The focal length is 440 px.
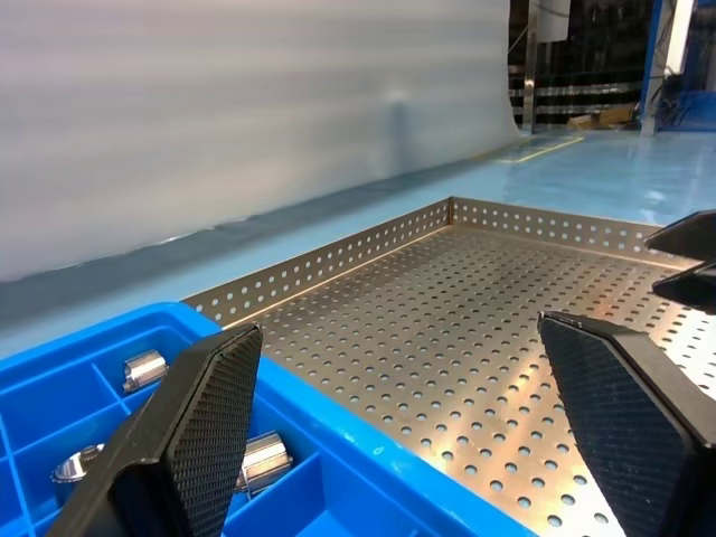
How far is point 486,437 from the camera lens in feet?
0.833

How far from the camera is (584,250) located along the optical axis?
19.48 inches

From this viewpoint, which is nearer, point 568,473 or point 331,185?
point 568,473

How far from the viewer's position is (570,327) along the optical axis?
0.301ft

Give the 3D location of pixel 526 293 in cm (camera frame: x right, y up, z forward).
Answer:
(15.7, -2.1, 41.2)

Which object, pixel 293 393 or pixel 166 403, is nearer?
pixel 166 403

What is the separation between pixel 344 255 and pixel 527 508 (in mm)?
322

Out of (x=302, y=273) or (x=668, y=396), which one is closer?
(x=668, y=396)

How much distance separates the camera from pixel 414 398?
11.40 inches

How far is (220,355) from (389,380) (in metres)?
0.237

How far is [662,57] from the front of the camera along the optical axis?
1.065 m

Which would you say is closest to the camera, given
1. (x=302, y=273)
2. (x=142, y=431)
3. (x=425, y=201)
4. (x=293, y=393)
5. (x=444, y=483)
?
(x=142, y=431)

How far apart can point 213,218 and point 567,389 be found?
0.656 m

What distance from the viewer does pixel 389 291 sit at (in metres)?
0.442

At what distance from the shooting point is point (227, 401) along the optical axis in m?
0.085

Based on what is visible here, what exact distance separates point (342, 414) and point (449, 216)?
0.466 meters

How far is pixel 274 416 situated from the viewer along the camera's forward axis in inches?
8.52

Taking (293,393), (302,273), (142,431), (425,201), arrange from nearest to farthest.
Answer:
1. (142,431)
2. (293,393)
3. (302,273)
4. (425,201)

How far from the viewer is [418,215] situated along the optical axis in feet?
1.868

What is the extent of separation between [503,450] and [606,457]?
0.599 ft

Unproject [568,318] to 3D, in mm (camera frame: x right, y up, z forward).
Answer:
(46, -10, 95)

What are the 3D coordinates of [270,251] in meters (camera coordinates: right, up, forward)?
(-0.115, 0.026, 0.576)

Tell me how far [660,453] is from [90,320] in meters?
0.480
